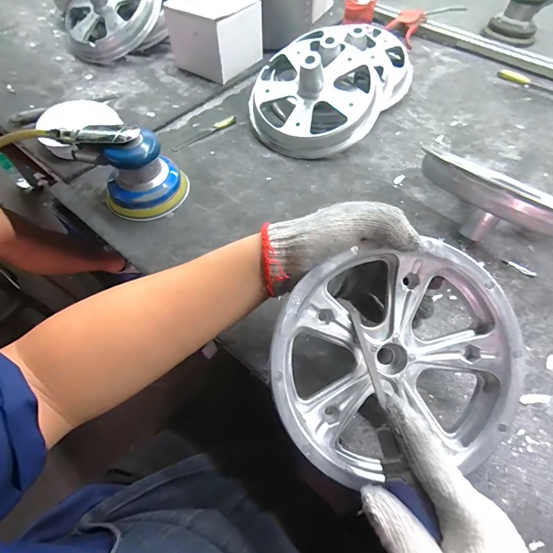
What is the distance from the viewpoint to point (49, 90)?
1.984 ft

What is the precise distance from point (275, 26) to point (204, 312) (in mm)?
635

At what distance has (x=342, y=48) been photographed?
1.746ft

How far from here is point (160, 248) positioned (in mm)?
448

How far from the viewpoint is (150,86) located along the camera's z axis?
2.049 feet

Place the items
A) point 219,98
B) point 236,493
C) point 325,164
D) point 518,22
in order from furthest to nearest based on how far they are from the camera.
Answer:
point 518,22 → point 219,98 → point 325,164 → point 236,493

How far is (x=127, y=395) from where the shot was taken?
1.018 ft

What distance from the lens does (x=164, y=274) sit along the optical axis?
301 mm

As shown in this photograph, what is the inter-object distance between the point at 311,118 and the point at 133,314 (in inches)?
15.97

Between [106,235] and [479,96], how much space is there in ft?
2.255

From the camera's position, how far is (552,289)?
405 mm

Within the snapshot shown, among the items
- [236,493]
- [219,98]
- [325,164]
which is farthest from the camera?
[219,98]

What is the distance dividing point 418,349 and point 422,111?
48.4cm

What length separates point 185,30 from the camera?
1.945 feet

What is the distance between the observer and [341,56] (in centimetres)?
52.9

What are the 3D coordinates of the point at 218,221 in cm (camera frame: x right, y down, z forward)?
(-8.1, -7.7, 46.7)

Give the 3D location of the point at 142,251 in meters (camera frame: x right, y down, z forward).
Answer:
(-0.178, -0.033, 0.443)

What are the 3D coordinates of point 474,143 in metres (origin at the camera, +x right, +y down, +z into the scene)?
(0.328, -0.220, 0.554)

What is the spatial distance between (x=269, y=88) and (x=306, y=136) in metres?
0.112

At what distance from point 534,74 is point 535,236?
1.450ft

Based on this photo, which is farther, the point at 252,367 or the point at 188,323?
the point at 252,367

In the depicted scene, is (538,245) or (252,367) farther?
(538,245)

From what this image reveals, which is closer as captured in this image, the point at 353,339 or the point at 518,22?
the point at 353,339
